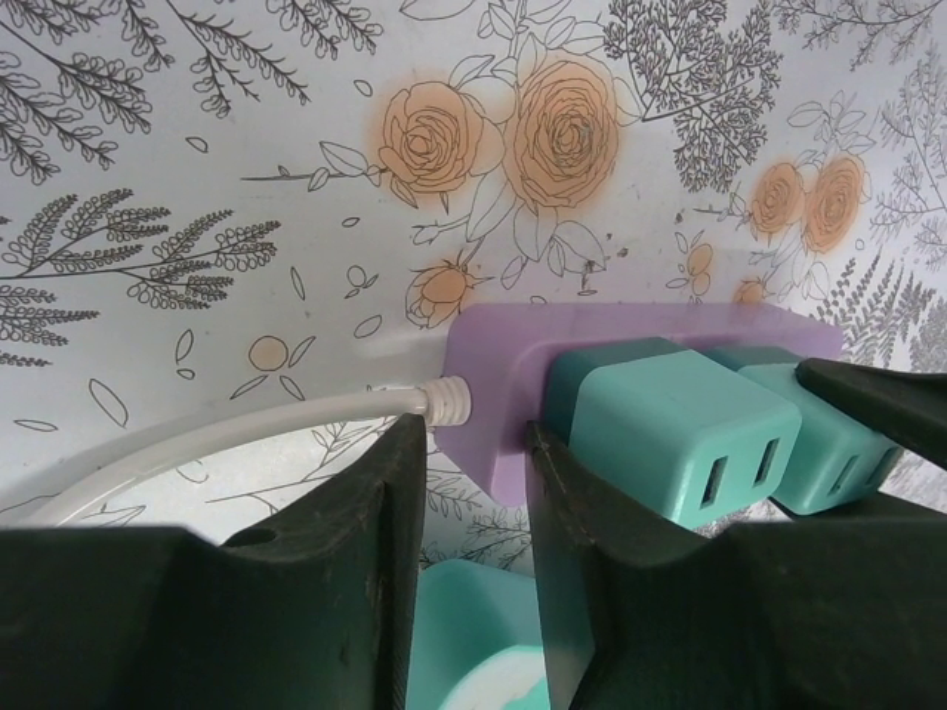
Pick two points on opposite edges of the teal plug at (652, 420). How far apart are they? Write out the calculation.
True size ~ 5.9 cm
Edges: (551, 367), (777, 485)
Size in pixels = sqrt((777 - 551)**2 + (485 - 367)**2) = 255 px
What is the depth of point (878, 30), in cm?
21.3
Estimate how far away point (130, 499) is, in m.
0.14
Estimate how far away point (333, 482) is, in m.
0.10
